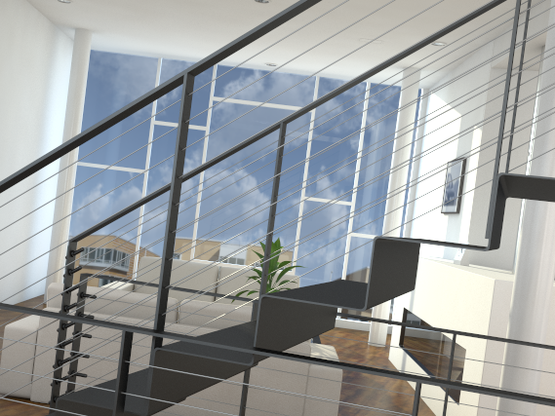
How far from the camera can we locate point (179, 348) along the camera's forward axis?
208 centimetres

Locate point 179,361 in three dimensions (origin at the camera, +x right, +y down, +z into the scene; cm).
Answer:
(-25, 40, 222)

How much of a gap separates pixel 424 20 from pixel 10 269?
148 inches

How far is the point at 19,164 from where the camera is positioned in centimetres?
684

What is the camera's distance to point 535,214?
337 cm

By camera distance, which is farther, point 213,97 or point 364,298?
point 213,97

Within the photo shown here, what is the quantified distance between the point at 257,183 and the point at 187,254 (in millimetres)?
978

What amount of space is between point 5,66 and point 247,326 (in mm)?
4304

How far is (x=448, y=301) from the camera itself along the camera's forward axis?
498cm

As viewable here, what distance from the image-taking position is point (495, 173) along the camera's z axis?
186 centimetres

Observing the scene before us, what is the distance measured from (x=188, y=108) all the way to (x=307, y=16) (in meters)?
4.10

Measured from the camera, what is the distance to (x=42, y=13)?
697 cm

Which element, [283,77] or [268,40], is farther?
[283,77]

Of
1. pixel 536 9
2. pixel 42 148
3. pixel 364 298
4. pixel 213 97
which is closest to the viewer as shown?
pixel 364 298

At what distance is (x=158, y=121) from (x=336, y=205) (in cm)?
192

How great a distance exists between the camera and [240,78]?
8.51 m

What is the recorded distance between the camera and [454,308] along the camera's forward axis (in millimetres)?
4805

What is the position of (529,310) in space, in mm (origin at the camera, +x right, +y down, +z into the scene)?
(964, 394, 3352)

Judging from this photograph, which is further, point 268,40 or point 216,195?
point 216,195

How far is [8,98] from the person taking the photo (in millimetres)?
6389

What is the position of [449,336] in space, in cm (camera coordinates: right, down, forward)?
(95, 72, 483)

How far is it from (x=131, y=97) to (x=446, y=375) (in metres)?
4.83

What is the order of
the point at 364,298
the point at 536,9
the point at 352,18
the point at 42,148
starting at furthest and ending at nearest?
the point at 42,148
the point at 352,18
the point at 536,9
the point at 364,298
